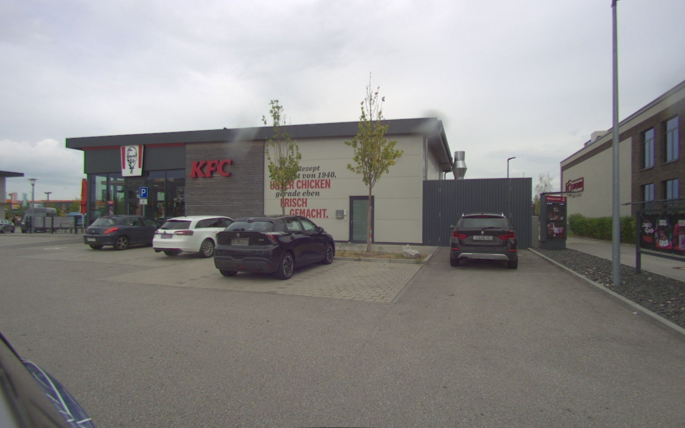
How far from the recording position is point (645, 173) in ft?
63.5

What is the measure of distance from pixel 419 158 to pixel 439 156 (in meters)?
10.3

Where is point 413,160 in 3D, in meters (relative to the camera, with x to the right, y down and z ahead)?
(3.59, -2.40, 16.79)

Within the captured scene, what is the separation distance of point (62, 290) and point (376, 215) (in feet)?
41.4

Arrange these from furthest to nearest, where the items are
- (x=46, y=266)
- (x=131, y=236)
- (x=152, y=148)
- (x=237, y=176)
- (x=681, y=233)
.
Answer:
(x=152, y=148), (x=237, y=176), (x=131, y=236), (x=46, y=266), (x=681, y=233)

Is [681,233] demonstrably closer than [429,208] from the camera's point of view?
Yes

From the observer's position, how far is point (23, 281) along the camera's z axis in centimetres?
832

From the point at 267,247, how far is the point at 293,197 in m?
11.2

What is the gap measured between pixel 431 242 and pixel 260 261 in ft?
34.7

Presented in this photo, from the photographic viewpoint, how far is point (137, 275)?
9.18 meters

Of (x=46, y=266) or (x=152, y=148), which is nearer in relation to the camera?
(x=46, y=266)

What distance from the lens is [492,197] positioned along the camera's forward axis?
1560 cm

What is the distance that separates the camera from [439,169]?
26.2 metres

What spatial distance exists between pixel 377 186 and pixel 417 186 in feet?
6.15

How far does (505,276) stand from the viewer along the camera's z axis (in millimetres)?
8655

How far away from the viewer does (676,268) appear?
32.0 ft

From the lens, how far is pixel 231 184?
20.2 meters

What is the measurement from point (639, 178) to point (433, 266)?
17630mm

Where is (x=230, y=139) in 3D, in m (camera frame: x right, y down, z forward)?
(-5.97, -3.97, 19.95)

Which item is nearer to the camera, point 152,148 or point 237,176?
point 237,176

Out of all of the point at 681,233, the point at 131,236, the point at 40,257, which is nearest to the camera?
the point at 681,233

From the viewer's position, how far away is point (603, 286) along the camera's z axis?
6880 mm

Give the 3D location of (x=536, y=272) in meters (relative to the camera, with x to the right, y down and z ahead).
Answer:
(5.07, 1.48, 9.08)
